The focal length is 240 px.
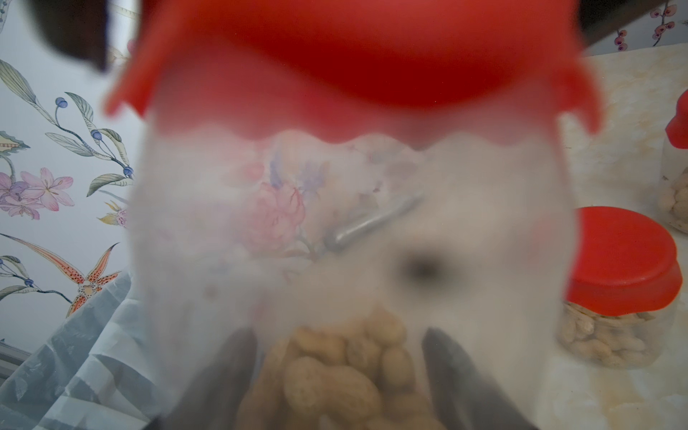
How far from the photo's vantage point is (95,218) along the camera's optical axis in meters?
0.383

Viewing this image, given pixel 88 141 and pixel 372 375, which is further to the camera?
pixel 88 141

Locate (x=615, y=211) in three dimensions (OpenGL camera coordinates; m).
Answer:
(0.192, -0.002, -0.168)

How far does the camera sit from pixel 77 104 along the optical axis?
336 millimetres

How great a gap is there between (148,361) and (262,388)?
0.187 m

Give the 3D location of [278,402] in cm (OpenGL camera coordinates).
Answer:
(-1.6, -4.7, -6.2)

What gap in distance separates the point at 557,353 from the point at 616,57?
54.1 centimetres

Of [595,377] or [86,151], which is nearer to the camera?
[595,377]

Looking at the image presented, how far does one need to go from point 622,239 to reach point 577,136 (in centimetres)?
32.1

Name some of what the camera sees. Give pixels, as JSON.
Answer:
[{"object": "clear jar", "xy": [354, 208]}, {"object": "red lid", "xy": [354, 55]}]

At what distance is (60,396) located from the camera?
147 mm

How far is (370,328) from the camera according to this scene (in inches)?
6.71

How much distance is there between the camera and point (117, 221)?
0.395 meters

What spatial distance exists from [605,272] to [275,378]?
202 mm

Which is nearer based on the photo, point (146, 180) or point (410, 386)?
point (410, 386)

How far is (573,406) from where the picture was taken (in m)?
0.209

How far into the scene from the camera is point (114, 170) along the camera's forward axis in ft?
1.224

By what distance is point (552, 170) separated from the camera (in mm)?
362
